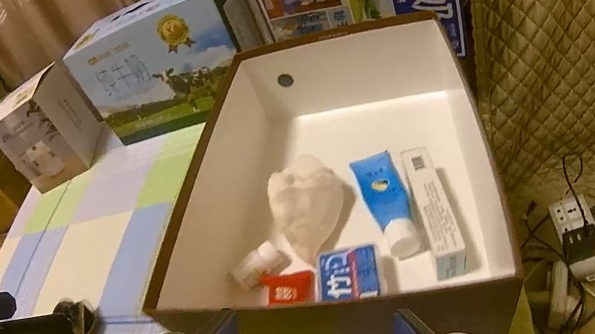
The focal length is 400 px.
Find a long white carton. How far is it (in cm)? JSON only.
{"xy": [435, 215], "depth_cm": 32.8}
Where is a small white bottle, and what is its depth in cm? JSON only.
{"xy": [256, 263], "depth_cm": 37.5}
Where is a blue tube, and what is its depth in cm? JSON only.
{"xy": [382, 192], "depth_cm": 40.0}
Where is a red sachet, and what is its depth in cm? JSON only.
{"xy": [289, 288], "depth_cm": 36.1}
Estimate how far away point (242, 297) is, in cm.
37.4
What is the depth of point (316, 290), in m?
0.359
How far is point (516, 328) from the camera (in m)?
0.284
